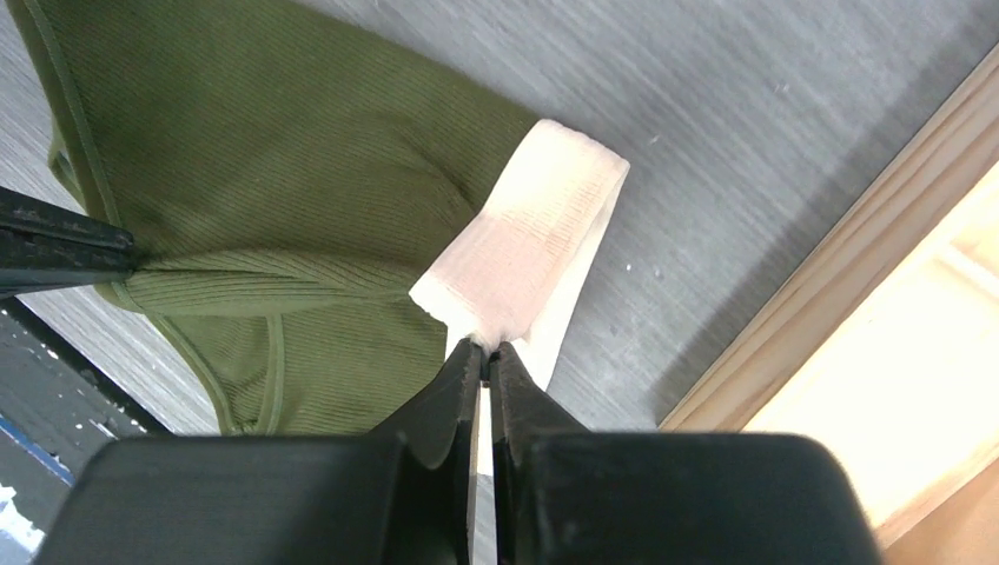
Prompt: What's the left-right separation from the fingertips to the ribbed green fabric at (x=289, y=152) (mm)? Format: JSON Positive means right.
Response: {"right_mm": -77}

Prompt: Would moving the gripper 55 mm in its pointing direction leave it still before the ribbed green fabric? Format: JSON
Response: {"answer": true}

